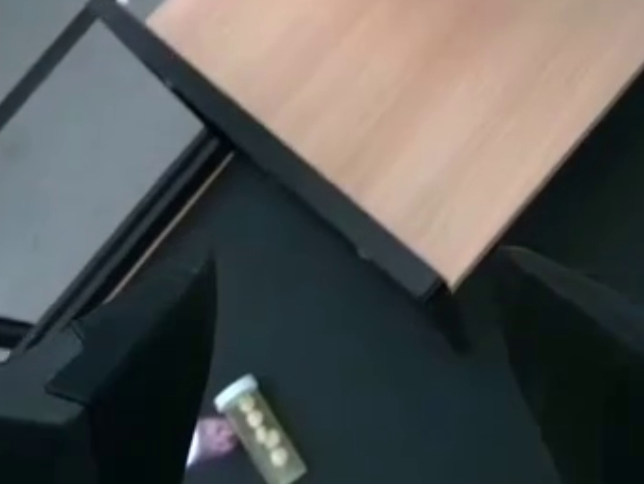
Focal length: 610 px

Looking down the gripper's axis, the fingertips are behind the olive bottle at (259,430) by 7.2 inches.
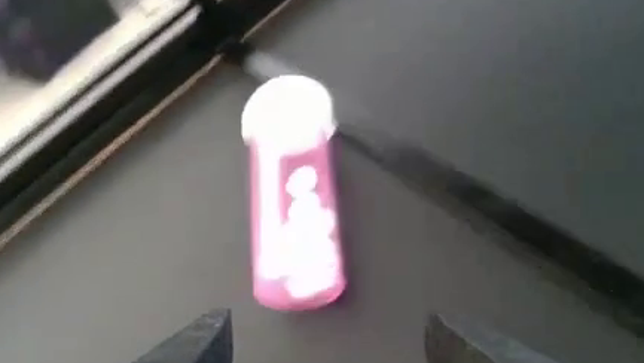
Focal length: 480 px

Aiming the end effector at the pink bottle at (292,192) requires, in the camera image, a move up.
